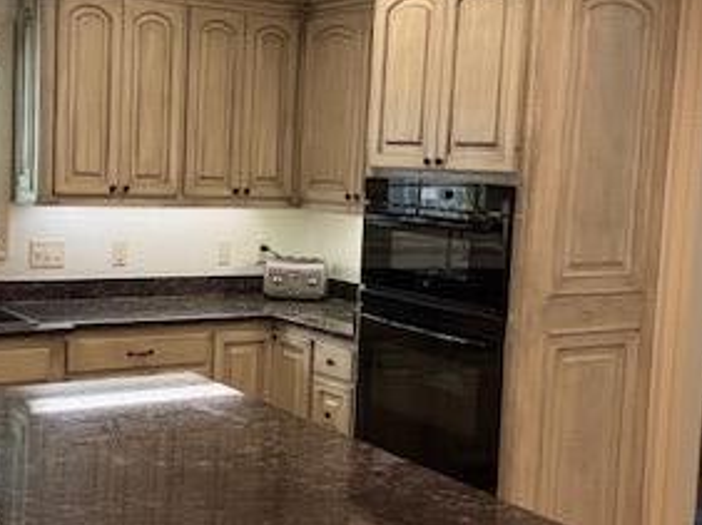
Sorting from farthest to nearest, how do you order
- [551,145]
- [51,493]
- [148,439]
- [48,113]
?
[48,113] → [551,145] → [148,439] → [51,493]

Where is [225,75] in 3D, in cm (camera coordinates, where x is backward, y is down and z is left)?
(-456, -80, 54)

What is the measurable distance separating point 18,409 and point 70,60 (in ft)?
6.46

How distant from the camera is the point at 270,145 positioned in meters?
4.75

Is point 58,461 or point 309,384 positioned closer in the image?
point 58,461

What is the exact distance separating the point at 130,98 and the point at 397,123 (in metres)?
1.17

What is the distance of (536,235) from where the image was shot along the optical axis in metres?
3.42

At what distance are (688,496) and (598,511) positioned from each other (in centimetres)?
34

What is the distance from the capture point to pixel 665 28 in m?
3.64

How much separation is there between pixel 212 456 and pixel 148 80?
242 centimetres

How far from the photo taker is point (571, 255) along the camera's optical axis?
138 inches

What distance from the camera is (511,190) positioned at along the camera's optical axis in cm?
342

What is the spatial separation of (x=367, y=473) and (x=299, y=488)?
19cm

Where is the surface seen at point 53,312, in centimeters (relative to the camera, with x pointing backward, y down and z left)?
(-420, 20, 120)

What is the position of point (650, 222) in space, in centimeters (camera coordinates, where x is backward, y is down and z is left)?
(-372, -13, -99)

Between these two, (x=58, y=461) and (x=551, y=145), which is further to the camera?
(x=551, y=145)

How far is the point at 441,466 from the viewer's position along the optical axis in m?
3.67

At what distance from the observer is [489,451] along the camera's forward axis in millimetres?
3529

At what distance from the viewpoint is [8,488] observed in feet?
6.44

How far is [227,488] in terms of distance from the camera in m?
2.09

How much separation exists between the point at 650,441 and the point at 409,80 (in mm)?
1486

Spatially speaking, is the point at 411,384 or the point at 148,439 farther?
the point at 411,384

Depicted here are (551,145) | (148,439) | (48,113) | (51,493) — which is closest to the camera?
(51,493)
